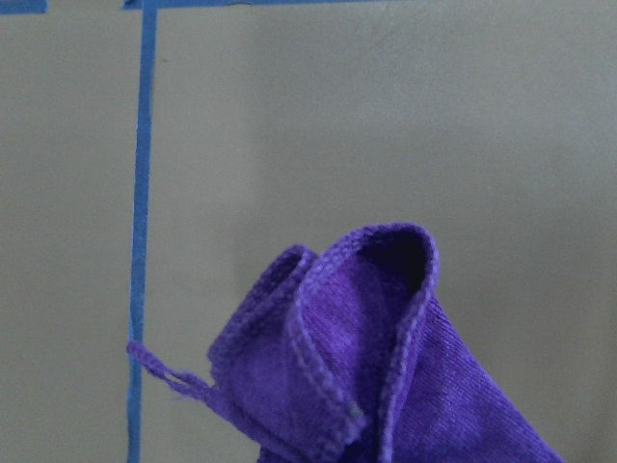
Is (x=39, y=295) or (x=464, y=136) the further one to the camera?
(x=39, y=295)

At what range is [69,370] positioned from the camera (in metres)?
0.291

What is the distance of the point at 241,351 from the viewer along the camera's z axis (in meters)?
0.142

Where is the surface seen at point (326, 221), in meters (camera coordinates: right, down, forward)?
(0.010, -0.005, 0.270)

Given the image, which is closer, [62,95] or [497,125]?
[497,125]

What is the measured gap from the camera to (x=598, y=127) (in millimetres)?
250

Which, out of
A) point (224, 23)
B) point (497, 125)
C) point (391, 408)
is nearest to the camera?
point (391, 408)

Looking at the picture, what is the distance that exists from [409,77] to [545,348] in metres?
0.175

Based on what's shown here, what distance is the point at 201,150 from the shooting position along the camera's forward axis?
28.1cm

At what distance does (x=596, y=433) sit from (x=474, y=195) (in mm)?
151

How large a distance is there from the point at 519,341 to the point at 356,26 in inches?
8.21

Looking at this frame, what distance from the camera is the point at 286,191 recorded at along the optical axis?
27.4 cm

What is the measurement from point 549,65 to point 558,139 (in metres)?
0.043

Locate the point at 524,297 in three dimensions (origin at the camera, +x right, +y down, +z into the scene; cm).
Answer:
(12.3, 3.9, 25.5)

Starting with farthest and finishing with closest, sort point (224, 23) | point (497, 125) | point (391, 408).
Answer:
1. point (224, 23)
2. point (497, 125)
3. point (391, 408)

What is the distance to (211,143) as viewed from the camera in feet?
0.918

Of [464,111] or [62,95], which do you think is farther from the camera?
[62,95]

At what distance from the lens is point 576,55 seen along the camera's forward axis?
0.251 metres

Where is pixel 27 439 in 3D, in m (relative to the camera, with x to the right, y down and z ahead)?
(-0.188, 0.140, 0.296)

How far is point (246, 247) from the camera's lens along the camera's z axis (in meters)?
0.277

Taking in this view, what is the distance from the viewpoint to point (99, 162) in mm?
289

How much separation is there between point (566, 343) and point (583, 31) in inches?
6.98

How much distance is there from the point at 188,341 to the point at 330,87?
0.593 ft
